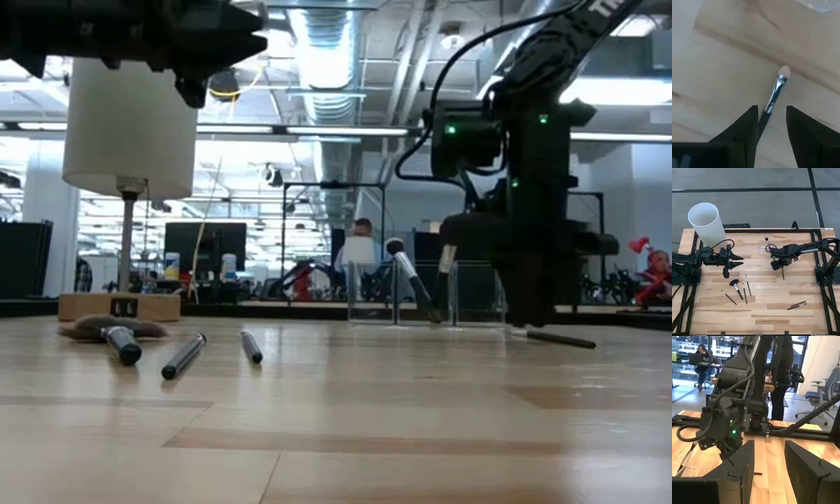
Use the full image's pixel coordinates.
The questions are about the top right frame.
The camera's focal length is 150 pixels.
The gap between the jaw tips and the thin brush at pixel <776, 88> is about 1.7 cm.
